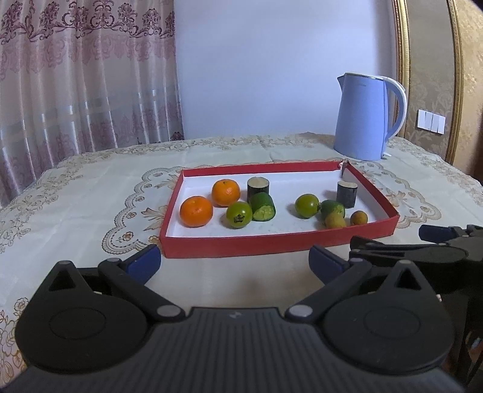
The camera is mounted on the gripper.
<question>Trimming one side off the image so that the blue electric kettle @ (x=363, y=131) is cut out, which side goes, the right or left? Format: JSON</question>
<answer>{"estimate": "right"}</answer>
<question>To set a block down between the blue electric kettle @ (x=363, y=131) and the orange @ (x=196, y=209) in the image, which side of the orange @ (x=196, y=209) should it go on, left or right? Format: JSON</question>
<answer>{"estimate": "right"}</answer>
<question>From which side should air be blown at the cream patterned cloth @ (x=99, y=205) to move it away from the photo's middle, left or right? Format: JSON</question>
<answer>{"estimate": "right"}</answer>
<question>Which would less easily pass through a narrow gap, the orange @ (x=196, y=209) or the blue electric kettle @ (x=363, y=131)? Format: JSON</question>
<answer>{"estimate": "the blue electric kettle"}</answer>
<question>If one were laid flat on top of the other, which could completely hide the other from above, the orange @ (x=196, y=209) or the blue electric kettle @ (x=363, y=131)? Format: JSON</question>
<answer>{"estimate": "the blue electric kettle"}</answer>
